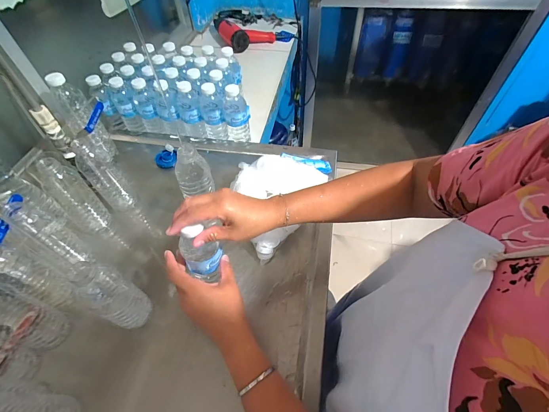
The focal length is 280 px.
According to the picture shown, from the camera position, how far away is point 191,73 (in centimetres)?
68.1

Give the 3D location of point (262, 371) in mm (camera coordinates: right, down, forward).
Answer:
(-15, 199, 338)

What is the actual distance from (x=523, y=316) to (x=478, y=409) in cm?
6.4

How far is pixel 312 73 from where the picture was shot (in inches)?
55.49

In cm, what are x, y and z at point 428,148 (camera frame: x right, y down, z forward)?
(93.5, -34.8, 170.6)

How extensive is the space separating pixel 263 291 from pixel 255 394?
19.2 centimetres

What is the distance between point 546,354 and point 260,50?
117.6cm

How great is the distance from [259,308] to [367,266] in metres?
1.071

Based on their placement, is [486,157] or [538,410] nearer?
[538,410]

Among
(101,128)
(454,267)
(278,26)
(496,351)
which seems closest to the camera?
(496,351)

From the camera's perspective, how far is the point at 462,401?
183mm

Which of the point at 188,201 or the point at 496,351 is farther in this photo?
the point at 188,201

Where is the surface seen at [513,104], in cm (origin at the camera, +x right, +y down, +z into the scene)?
(113.4, -48.1, 133.0)

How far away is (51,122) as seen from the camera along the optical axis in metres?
0.500

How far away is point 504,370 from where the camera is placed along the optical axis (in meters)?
0.171

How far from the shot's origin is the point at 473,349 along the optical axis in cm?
19.4

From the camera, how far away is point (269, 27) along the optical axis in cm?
123.8

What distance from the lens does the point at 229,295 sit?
38.0 centimetres

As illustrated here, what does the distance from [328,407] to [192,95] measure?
69.2 cm

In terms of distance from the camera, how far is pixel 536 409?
0.149 metres

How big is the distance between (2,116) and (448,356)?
82.6 centimetres

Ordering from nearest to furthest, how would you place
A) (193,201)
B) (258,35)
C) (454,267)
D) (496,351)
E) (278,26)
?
(496,351) → (454,267) → (193,201) → (258,35) → (278,26)

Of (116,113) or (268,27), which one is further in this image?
(268,27)
